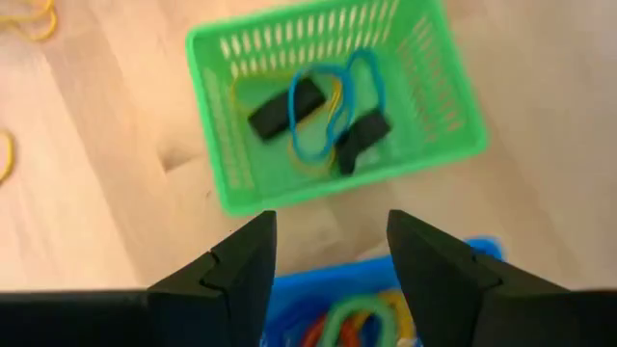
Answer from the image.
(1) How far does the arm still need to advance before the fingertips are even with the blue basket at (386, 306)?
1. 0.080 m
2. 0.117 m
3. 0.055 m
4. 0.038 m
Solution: 3. 0.055 m
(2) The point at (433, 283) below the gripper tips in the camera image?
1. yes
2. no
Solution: 1. yes
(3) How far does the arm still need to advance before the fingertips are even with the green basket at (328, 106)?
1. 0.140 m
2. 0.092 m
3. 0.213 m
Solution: 1. 0.140 m
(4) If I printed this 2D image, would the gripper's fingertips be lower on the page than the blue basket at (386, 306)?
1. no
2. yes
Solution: 1. no
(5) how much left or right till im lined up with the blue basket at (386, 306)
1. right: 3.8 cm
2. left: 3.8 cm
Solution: 1. right: 3.8 cm
